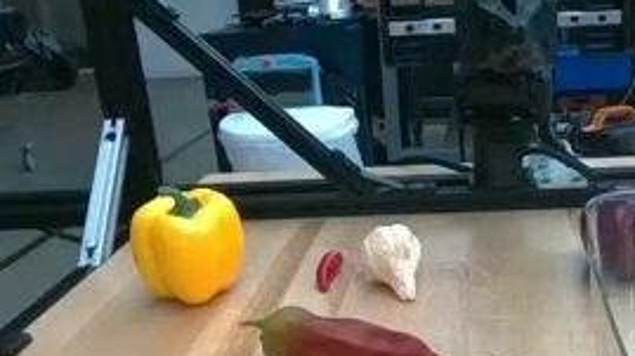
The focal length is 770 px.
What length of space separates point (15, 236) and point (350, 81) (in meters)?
1.270

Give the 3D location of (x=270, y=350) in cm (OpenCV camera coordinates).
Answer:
(-2.8, 10.6, 47.2)

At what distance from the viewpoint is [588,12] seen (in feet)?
1.844

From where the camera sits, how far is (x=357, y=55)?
8.960 feet

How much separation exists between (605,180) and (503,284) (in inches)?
10.25

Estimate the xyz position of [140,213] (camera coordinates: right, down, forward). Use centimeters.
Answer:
(-12.5, 2.8, 58.1)

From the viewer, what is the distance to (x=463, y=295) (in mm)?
557

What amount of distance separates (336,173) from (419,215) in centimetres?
9.3

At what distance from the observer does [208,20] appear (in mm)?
4324

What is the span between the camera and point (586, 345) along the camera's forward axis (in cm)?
46.3

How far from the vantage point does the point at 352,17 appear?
9.026ft

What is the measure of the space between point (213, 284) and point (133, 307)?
0.065m

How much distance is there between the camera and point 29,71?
0.811m

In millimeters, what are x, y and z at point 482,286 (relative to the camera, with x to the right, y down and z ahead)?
(126, 82, 567)

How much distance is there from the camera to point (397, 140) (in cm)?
274.9

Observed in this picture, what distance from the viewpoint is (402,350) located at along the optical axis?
0.430 meters
